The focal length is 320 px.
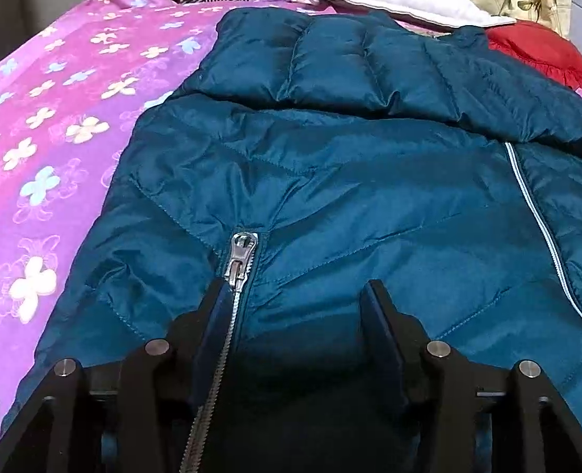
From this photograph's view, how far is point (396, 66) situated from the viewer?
209mm

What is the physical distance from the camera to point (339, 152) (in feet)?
0.525

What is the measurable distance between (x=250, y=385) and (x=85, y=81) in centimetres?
35.5

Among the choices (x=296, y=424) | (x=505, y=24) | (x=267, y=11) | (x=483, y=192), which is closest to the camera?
(x=296, y=424)

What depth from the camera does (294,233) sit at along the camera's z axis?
0.441ft

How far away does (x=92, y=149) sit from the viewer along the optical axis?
0.664 ft

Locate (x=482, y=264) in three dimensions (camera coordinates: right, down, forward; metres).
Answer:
(0.083, 0.014, 0.122)

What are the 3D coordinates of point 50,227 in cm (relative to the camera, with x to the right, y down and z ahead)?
(-14.6, -0.2, 15.7)

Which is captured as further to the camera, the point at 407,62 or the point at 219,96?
the point at 407,62

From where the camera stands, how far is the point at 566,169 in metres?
0.176

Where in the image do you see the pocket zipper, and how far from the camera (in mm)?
[240,256], 128 mm

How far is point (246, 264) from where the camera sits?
0.417ft

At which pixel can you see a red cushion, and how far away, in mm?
(541,52), 385 mm

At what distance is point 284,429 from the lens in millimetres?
92

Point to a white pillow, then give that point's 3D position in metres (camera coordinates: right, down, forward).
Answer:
(405, 0), at (0.214, -0.435, 0.453)

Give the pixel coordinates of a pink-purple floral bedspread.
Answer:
(12,162)

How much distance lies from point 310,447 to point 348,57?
24.1 cm

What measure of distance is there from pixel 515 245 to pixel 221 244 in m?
0.139

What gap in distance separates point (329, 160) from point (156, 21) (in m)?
0.481

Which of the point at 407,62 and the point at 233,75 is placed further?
the point at 407,62

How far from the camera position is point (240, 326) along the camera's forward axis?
0.116 m
